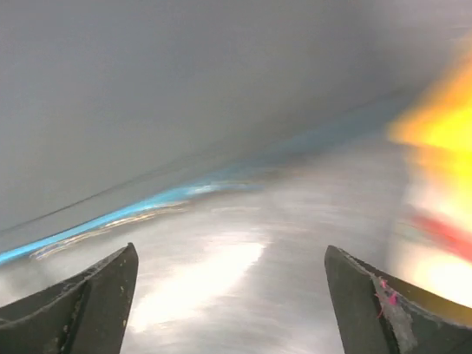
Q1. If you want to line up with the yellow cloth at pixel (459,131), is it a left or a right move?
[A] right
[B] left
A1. [A]

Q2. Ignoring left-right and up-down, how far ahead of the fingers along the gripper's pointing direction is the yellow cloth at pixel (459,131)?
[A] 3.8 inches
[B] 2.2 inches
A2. [A]

